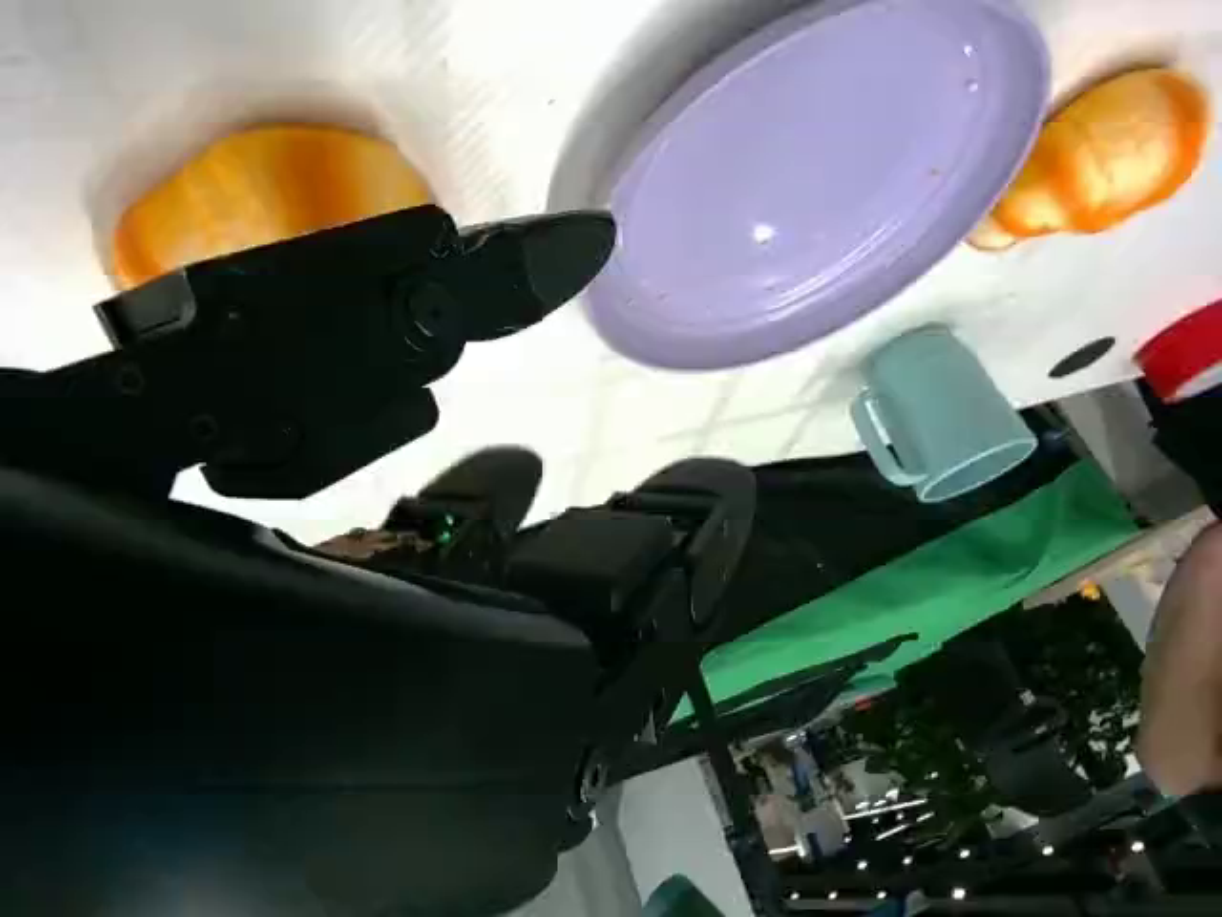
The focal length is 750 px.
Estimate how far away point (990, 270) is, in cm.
44.2
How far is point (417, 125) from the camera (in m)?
0.232
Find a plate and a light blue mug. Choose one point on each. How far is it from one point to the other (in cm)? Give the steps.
Plate: pixel (833, 153), depth ≈ 30.7 cm
Light blue mug: pixel (930, 400), depth ≈ 45.4 cm
Gap across the image ≈ 13.6 cm
Depth gap = 45.4 − 30.7 = 14.7 cm
Total distance = √(gap across the image² + depth gap²) = √(13.6² + 14.7²) = 20.0 cm
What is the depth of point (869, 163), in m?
0.319
